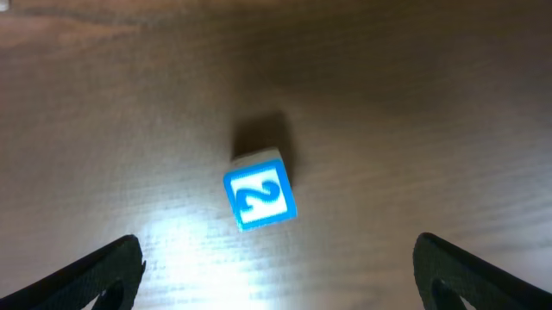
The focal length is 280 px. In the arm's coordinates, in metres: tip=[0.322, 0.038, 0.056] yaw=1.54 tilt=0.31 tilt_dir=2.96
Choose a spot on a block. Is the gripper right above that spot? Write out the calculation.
Block: at (257, 186)
Going straight down, the gripper lands at: (269, 215)
Offset right in the image ≈ -0.005 m
Offset up in the image ≈ 0.015 m
Image right, in the arm's axes = (cos(yaw), sin(yaw)) = (cos(1.54), sin(1.54)) = (0.031, 1.000)
Image up, in the arm's axes = (-sin(yaw), cos(yaw)) = (-1.000, 0.031)
Move = offset right × image right + offset up × image up = -0.005 × (0.031, 1.000) + 0.015 × (-1.000, 0.031) = (-0.015, -0.005) m
Target = tip + move = (0.322, 0.038) + (-0.015, -0.005) = (0.307, 0.033) m
Distance to move = √((-0.015)² + (-0.005)²) = 0.016 m
Lined up (within 0.02 m)? 0.016 < 0.02, so yes
